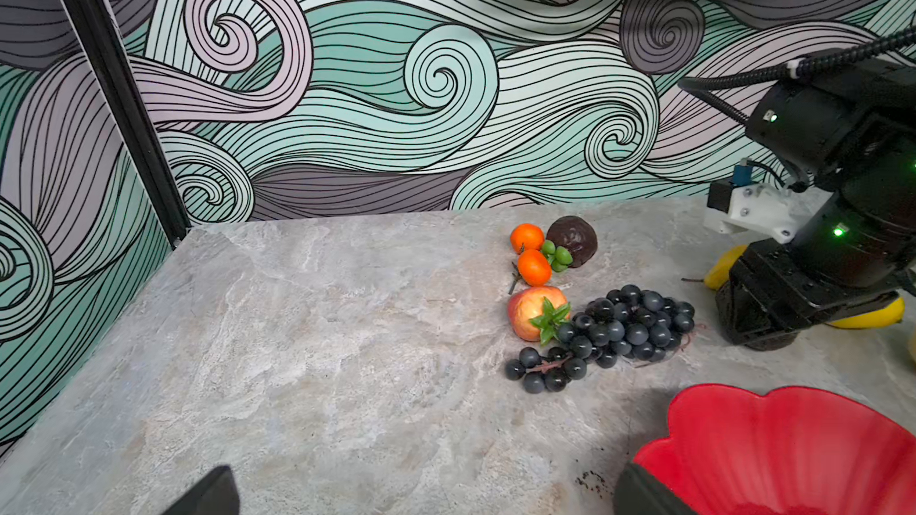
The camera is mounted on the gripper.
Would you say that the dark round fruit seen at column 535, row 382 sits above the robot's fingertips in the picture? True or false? True.
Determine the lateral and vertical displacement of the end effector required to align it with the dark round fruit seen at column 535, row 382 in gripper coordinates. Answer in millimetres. It's 101 millimetres right and 162 millimetres down in the gripper's frame.
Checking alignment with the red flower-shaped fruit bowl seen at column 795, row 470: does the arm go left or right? The answer is right.
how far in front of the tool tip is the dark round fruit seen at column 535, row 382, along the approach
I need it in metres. Approximately 0.201 metres.
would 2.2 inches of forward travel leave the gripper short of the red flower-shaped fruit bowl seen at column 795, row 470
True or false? True
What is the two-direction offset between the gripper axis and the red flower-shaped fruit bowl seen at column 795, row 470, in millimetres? Go 270 millimetres right and 168 millimetres down.
